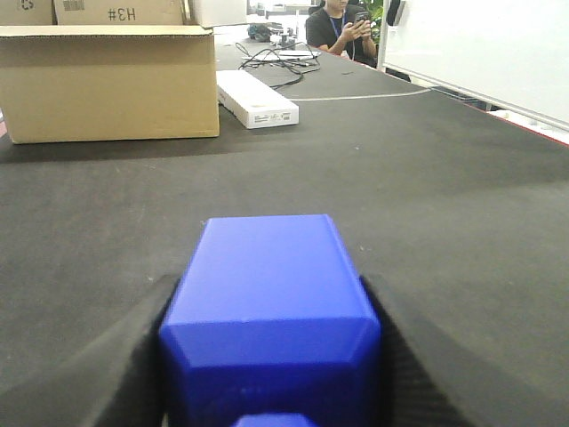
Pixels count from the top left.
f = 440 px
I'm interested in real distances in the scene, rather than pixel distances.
Q1. How far from pixel 221,167 is pixel 368,344?
A1. roughly 79.0 cm

Q2. Next: pixel 457,408 or pixel 27,347, which is closer to the camera?
A2. pixel 457,408

Q3. What is the depth value of pixel 368,344?
A3. roughly 8.9 cm

